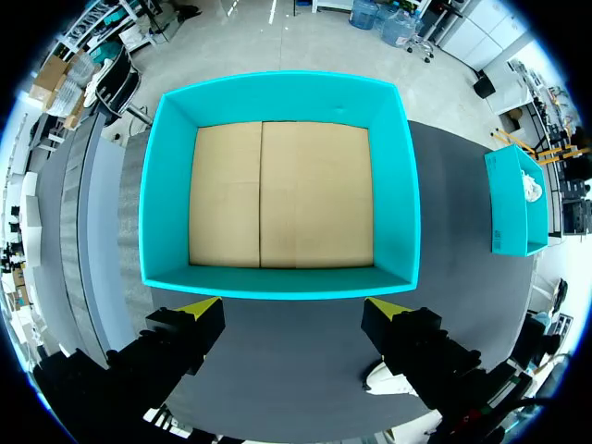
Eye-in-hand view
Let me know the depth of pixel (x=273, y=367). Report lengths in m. 0.346 m
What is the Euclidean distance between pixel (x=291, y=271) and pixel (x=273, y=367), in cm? 23.7 cm
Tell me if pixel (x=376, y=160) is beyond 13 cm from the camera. Yes
